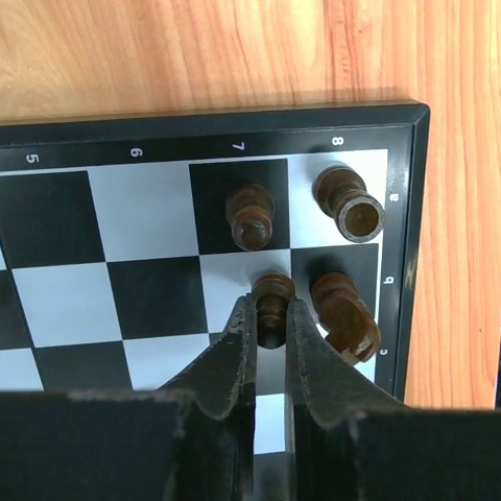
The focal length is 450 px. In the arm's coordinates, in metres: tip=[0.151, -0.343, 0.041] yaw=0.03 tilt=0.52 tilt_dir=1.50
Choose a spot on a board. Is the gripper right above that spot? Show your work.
Board: pixel (50, 223)
Going straight down, the gripper lands at: (270, 269)
Error right in the image ~ -0.072 m
Error up in the image ~ 0.025 m
Image right, in the arm's axes = (cos(yaw), sin(yaw)) = (cos(0.03), sin(0.03)) = (1.000, 0.030)
Image up, in the arm's axes = (-sin(yaw), cos(yaw)) = (-0.030, 1.000)
Move = error right * image right + error up * image up = -0.072 * (1.000, 0.030) + 0.025 * (-0.030, 1.000) = (-0.073, 0.023) m
Goal = tip + move = (0.151, -0.343) + (-0.073, 0.023) = (0.078, -0.320) m
Distance to move = sqrt((-0.073)**2 + 0.023**2) = 0.077 m
Lined up (within 0.02 m)? 0.077 >= 0.02, so no
